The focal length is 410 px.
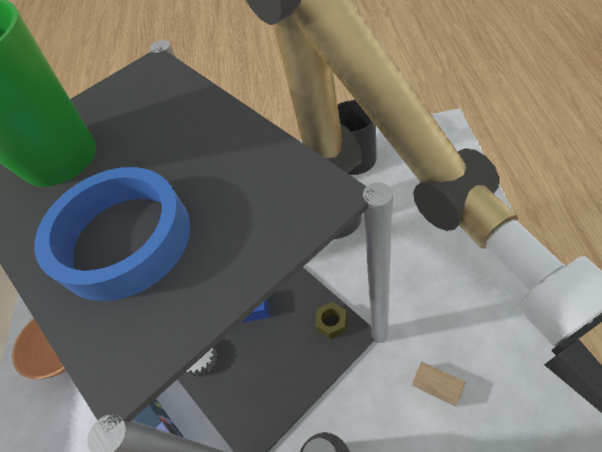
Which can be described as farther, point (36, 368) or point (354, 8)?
point (36, 368)

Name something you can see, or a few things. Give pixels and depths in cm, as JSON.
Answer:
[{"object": "block", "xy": [438, 384], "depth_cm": 45.5}, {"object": "nut", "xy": [327, 312], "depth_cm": 53.7}]

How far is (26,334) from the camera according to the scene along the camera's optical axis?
0.59 meters

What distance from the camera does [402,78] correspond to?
39.7 centimetres

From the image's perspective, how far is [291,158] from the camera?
1.076 ft

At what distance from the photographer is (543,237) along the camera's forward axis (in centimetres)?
151.1

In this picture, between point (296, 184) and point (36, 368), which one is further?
point (36, 368)

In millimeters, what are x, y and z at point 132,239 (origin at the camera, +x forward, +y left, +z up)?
(307, 120, -11)

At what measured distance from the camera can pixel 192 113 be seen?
0.38 m

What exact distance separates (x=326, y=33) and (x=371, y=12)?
2.49 meters

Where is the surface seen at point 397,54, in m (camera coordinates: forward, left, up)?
(2.287, -0.531, 0.928)

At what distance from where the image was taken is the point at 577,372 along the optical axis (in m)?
0.32

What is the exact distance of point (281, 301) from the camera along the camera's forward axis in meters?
0.57

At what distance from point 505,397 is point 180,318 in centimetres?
39.7

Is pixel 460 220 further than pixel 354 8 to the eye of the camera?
Yes

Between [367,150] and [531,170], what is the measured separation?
1.37 meters

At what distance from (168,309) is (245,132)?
0.16 metres

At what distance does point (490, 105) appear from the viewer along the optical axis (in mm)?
1954
